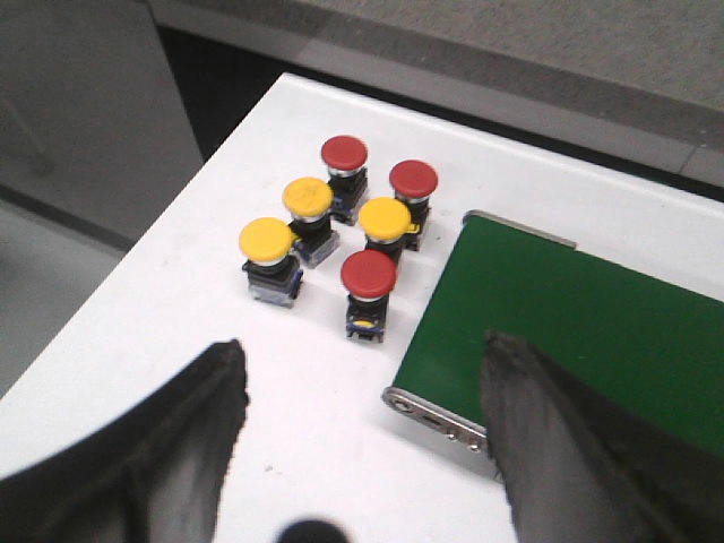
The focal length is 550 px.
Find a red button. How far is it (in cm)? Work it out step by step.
Position in the image: (368, 270)
Endpoints: (341, 274), (396, 274)
Span in pixels = 396 - 341 = 55 px
Real span ≈ 3.7 cm
Depth = focal length × real span / span in pixels = 550 × 3.7 / 55 = 37.0 cm
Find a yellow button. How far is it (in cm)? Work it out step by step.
Position in the image: (386, 217)
Endpoints: (360, 218), (411, 218)
Span in pixels = 411 - 360 = 51 px
Real span ≈ 3.7 cm
Depth = focal length × real span / span in pixels = 550 × 3.7 / 51 = 39.9 cm
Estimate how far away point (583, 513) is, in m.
0.077
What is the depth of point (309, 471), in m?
0.370
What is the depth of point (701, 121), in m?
0.449
